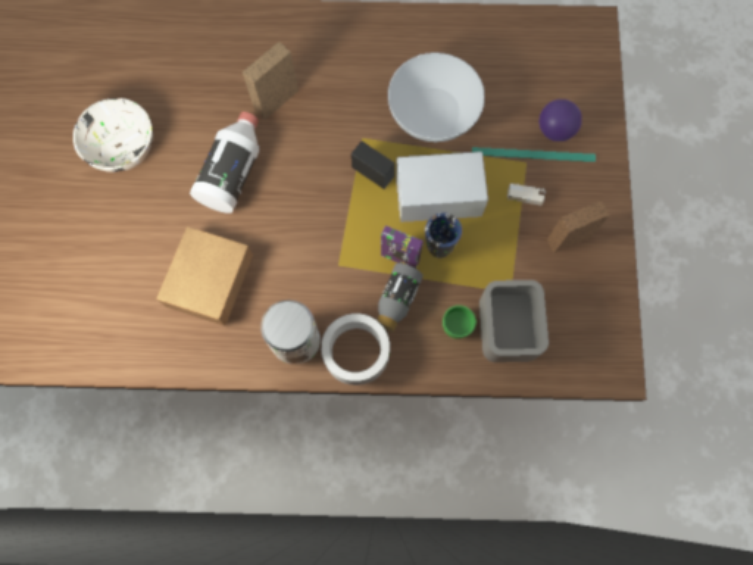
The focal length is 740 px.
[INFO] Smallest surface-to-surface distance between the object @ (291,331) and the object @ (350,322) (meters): 0.008 m
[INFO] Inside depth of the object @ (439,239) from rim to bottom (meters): 0.073 m
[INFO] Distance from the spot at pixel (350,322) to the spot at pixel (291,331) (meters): 0.108 m
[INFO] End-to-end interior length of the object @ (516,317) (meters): 0.094 m
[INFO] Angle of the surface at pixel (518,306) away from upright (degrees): 90°
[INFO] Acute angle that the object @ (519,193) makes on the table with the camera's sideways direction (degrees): 11°
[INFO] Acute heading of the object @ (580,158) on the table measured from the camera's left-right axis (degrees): 4°
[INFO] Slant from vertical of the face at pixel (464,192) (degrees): 90°
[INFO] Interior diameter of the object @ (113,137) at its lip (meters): 0.117 m
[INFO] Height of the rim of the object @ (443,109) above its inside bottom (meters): 0.050 m
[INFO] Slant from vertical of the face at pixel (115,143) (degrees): 90°
